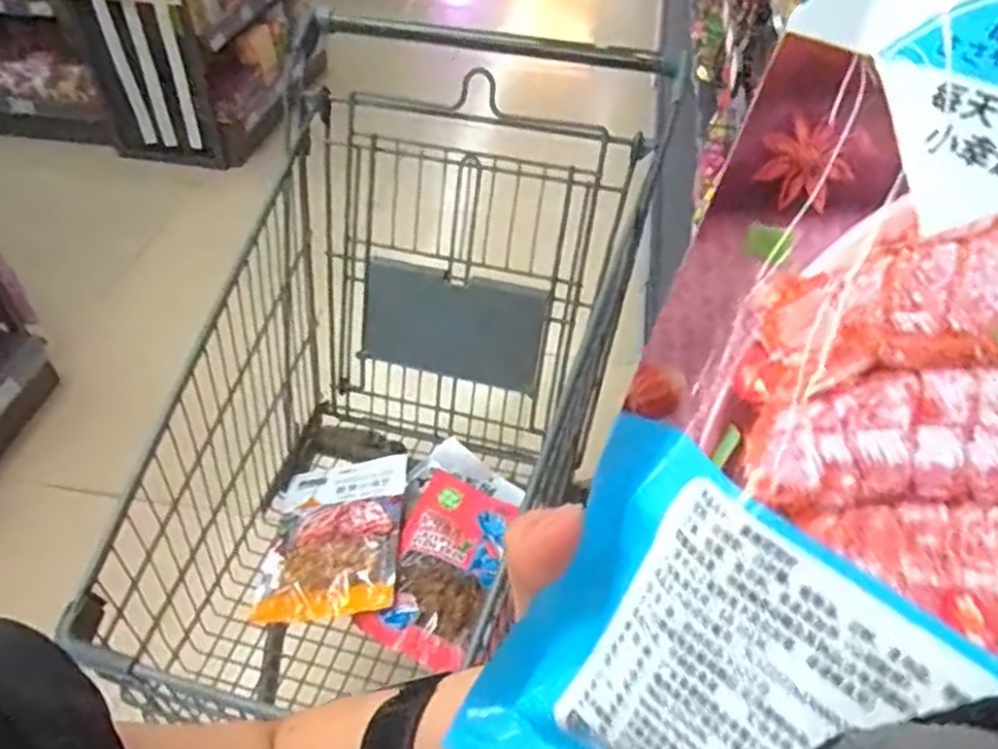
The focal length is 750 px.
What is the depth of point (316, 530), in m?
0.97
